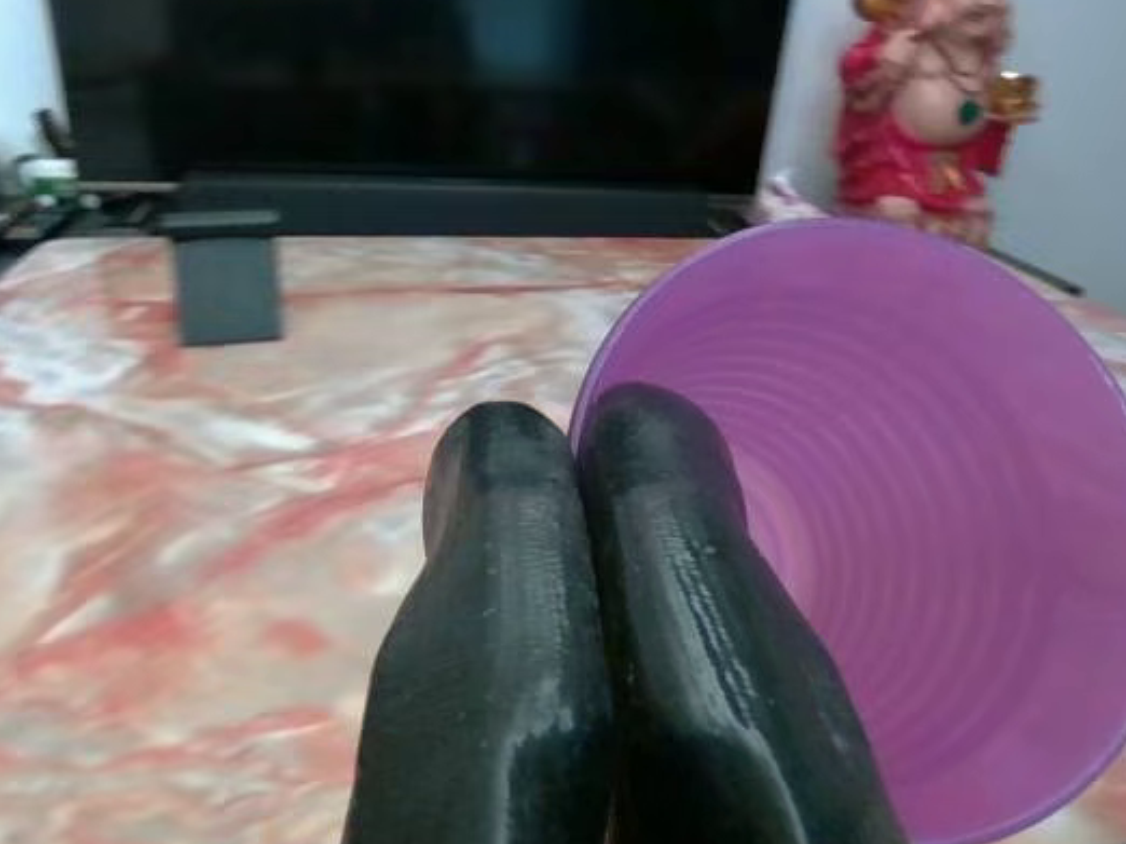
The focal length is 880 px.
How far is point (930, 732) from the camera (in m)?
0.121
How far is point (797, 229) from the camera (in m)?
0.113
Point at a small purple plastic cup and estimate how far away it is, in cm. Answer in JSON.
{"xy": [943, 460], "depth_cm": 13.5}
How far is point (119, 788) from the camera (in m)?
0.261
